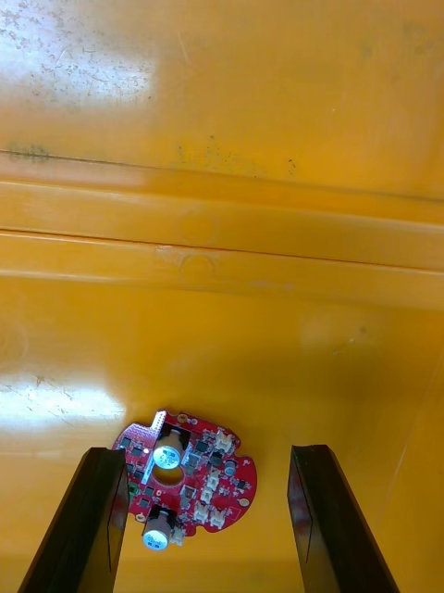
Say the depth of the spot at <230, 581>. Tell me briefly.

The depth is 27.1 cm.

Estimate how far from the lens the spot at <189, 381> is. Tell me briefly.

About 20.7 cm from the camera.

Could you check if the spot at <65, 248> is closer to the camera than 6.7 cm?

no

Tell me how far into the scene the spot at <373, 47> sits, measured from the camera. Tell me briefly.

The depth is 15.5 cm.

Give me the depth of the spot at <139, 299>. Tell me briefly.

Its depth is about 18.9 cm.

I need to know: is the spot at <117, 283> nearer the camera than the spot at <120, 103> is?

yes

